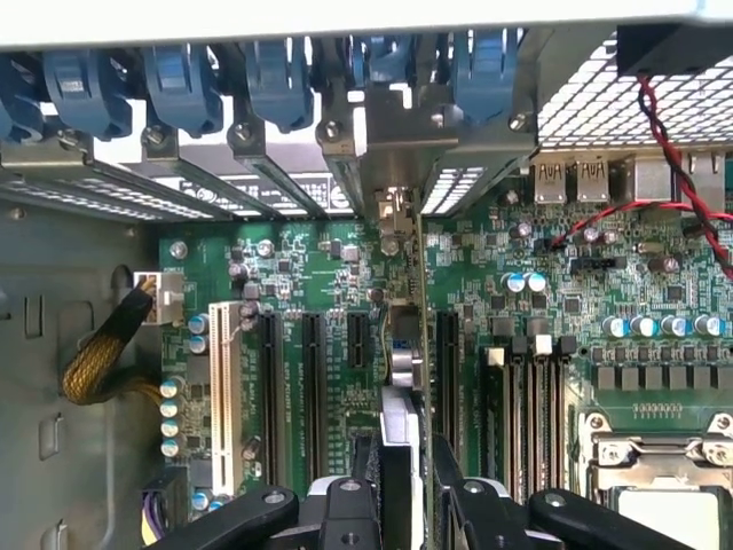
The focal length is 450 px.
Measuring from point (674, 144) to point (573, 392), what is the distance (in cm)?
11.1

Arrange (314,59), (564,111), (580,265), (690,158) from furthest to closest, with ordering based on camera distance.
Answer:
(580,265) → (690,158) → (564,111) → (314,59)

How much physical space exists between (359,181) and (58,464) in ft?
0.481

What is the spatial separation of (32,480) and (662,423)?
0.830 feet

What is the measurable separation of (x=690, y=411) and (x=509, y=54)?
7.82 inches

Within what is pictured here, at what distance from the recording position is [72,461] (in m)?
0.166

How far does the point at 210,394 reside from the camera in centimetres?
21.5

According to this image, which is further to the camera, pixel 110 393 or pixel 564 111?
pixel 110 393

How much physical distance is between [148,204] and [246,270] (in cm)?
6.0

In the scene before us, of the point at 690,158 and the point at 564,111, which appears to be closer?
the point at 564,111

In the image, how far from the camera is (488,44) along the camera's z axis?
3.26 inches

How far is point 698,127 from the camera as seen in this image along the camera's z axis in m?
0.148

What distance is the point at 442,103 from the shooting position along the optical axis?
0.321 ft

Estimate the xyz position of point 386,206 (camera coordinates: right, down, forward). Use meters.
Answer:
(0.008, -0.028, 0.174)

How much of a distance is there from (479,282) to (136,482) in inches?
7.19

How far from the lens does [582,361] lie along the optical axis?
0.206m

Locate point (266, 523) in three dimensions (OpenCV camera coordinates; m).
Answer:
(-0.021, 0.051, 0.093)

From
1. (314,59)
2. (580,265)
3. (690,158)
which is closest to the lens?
(314,59)

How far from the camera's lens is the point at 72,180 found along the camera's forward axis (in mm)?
117

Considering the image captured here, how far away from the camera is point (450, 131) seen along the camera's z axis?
3.90 inches

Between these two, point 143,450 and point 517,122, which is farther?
point 143,450

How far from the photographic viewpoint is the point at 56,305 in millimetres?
160

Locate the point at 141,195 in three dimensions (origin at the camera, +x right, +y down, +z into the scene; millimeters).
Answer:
(-73, -28, 145)
